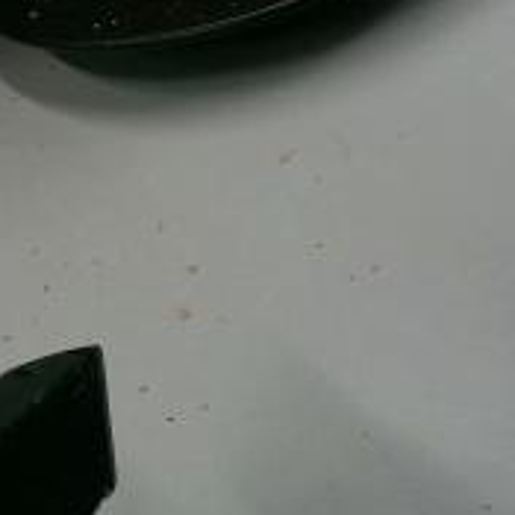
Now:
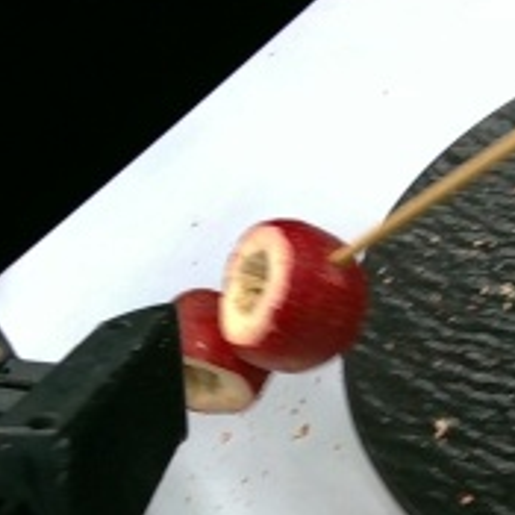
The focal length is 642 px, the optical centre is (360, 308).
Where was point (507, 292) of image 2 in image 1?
out of view
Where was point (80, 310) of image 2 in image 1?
out of view
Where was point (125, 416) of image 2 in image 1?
on the gripper
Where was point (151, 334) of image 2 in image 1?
on the gripper
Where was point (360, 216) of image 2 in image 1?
out of view
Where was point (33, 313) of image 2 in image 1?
out of view
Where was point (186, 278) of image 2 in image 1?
out of view
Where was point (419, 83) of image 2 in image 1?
out of view
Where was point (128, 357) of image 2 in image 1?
on the gripper
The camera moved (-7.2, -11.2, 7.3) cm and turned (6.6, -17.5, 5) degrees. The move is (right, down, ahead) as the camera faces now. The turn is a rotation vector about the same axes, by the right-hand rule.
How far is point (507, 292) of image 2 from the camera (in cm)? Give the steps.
In image 1: out of view, so can't triangulate
Depth ≈ 21.4 cm
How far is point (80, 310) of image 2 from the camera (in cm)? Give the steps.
In image 1: out of view, so can't triangulate
Depth ≈ 39.0 cm
